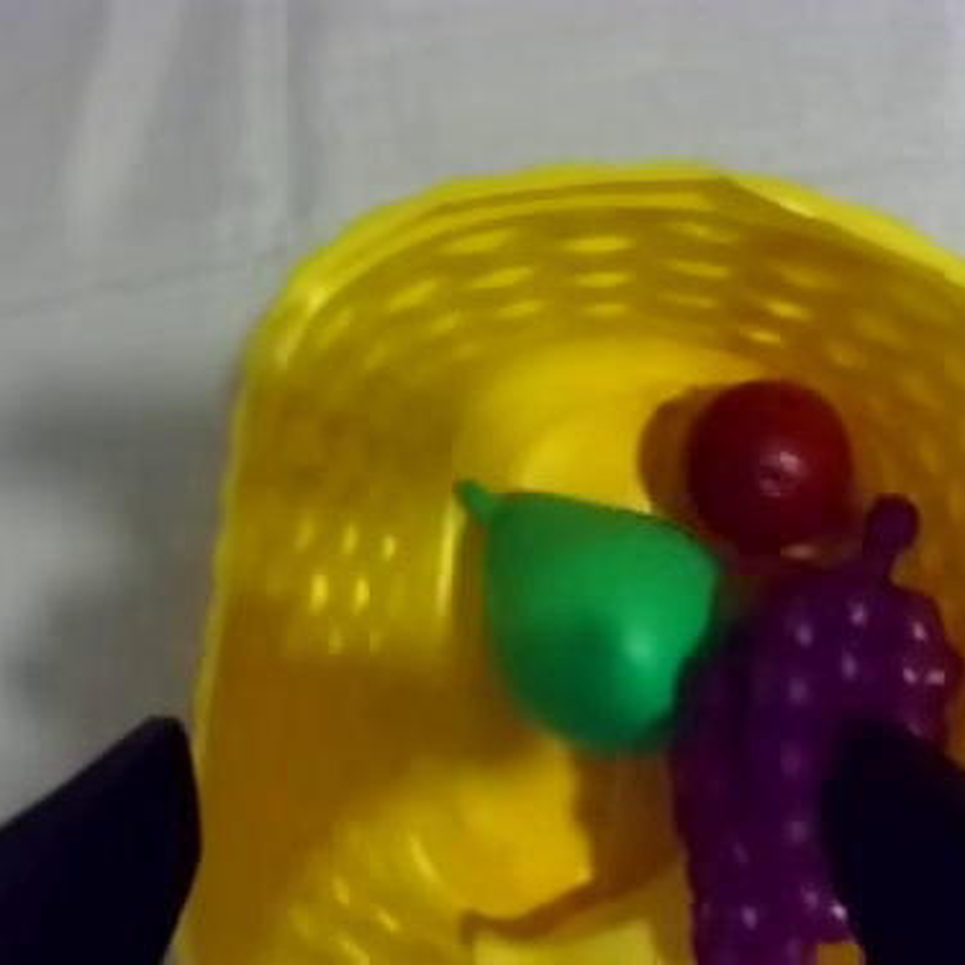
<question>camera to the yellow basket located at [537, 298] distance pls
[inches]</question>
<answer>The estimated depth of the yellow basket located at [537, 298] from the camera is 10.6 inches.</answer>
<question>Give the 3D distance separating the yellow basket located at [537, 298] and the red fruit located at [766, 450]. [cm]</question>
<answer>The estimated distance from the red fruit located at [766, 450] to the yellow basket located at [537, 298] is 7.6 centimetres.</answer>
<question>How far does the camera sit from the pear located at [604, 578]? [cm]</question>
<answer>The pear located at [604, 578] lies at roughly 26.8 centimetres from the camera.</answer>
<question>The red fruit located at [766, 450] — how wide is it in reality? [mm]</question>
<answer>The red fruit located at [766, 450] has a width of 48 millimetres.</answer>
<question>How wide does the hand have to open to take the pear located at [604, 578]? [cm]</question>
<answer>The width of the pear located at [604, 578] is 6.2 centimetres.</answer>
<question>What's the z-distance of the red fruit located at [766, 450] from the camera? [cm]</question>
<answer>Looking through the camera, the red fruit located at [766, 450] is about 27.0 centimetres away.</answer>
